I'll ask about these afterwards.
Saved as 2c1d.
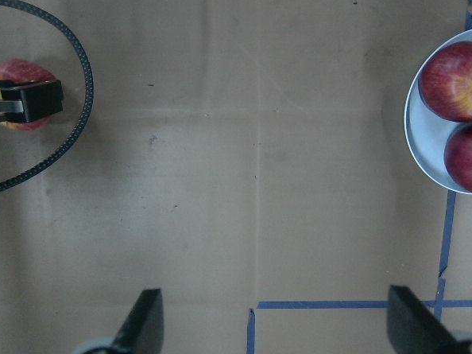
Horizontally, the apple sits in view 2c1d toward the right.
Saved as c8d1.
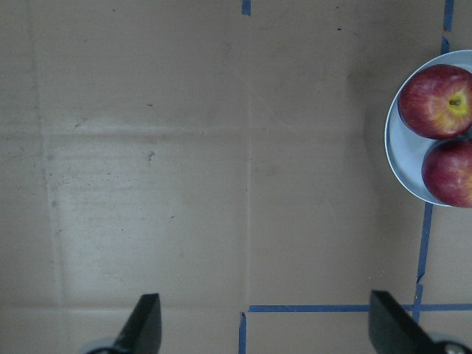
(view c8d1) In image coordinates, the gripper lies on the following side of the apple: left.
